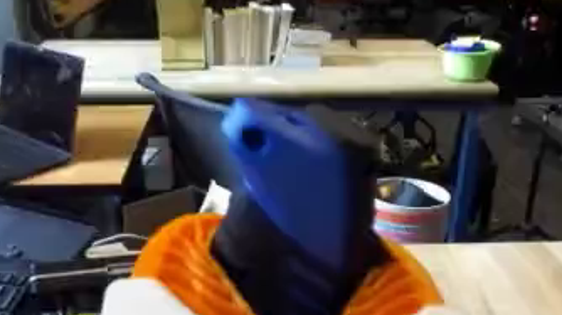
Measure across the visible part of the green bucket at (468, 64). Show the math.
Actual size ≈ 17.7 cm
Edges: (443, 59), (493, 59)
Size in pixels = 493 - 443 = 50 px
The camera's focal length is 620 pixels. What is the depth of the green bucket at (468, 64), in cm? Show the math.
Distance = focal length · actual size / size in pixels = 620 · 17.7 / 50 = 219.5 cm
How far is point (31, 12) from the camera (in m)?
2.892
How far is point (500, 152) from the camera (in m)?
3.670
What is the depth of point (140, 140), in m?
1.617
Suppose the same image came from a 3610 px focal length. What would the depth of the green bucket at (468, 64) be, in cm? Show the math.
Distance = focal length · actual size / size in pixels = 3610 · 17.7 / 50 = 1277.9 cm
